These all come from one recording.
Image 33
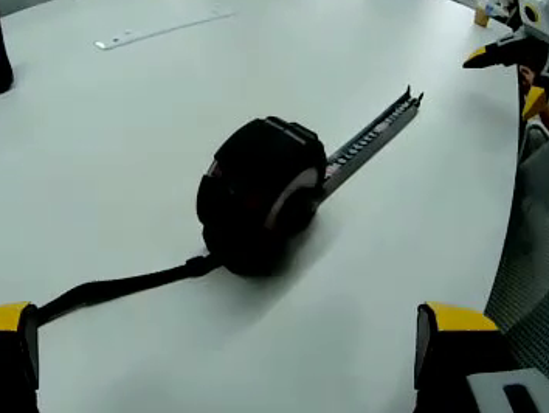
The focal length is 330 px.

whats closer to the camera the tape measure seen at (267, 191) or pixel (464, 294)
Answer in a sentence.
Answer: The tape measure seen at (267, 191) is in front.
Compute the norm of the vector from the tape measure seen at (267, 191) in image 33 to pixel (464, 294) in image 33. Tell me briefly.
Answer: About 7.2in apart.
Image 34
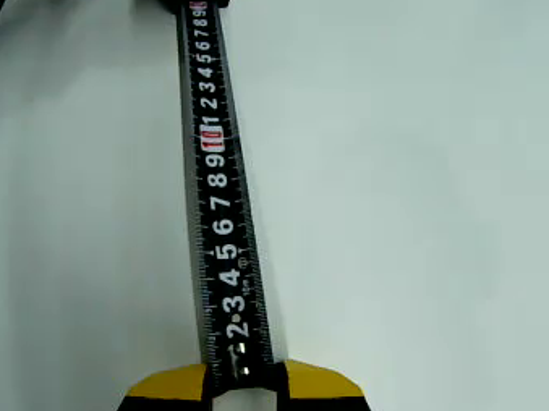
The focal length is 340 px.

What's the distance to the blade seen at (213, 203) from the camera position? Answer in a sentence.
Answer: Its depth is about 5.0in.
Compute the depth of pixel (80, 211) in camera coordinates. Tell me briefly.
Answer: 5.6in, roughly.
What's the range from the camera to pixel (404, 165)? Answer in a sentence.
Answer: The depth is 6.2in.
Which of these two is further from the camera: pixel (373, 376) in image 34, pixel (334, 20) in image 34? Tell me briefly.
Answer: Pixel (334, 20) in image 34.
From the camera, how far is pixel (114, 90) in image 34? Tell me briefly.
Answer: 6.4in or so.
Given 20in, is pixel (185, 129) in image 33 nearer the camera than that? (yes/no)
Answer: Yes.
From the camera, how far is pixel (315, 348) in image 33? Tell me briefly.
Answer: Looks like 7.3in.
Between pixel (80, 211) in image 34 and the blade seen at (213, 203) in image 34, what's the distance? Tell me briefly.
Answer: Looks like 2.7in.
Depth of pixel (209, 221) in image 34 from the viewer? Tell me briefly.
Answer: 4.9in.
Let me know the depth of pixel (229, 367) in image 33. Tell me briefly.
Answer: About 6.7in.
